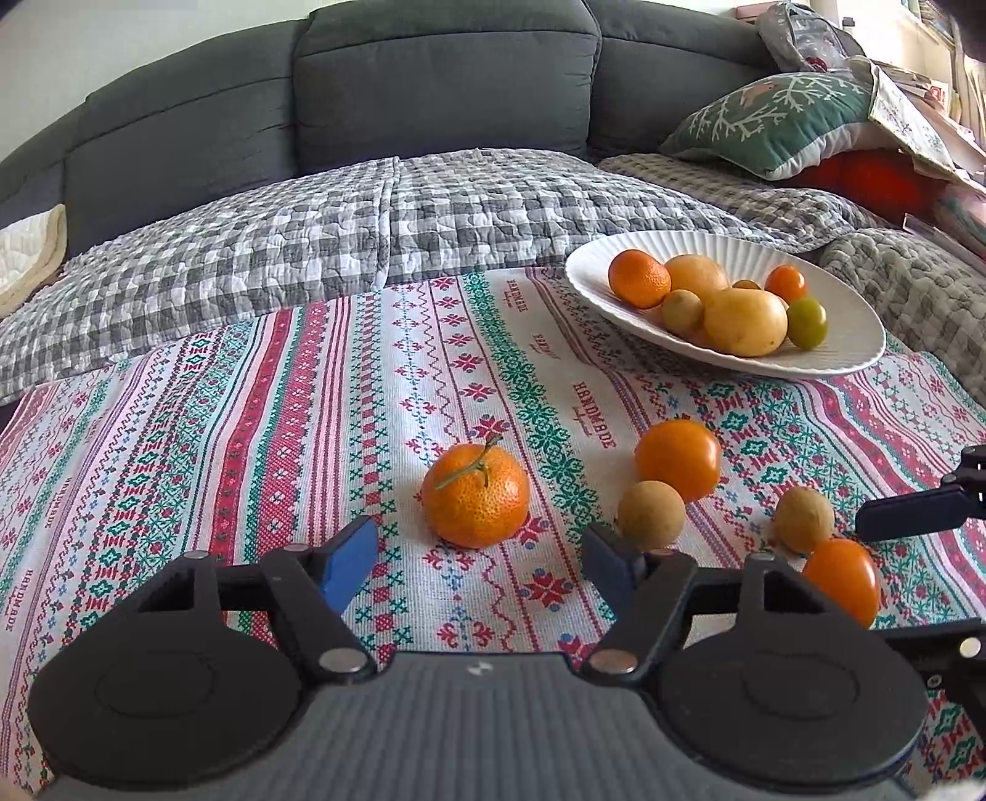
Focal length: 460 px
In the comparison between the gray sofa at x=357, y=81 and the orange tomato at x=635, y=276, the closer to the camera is the orange tomato.
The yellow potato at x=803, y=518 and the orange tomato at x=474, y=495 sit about 0.12 m from each other.
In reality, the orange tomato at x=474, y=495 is 0.04 m wide.
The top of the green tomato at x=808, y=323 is 0.05 m above the table.
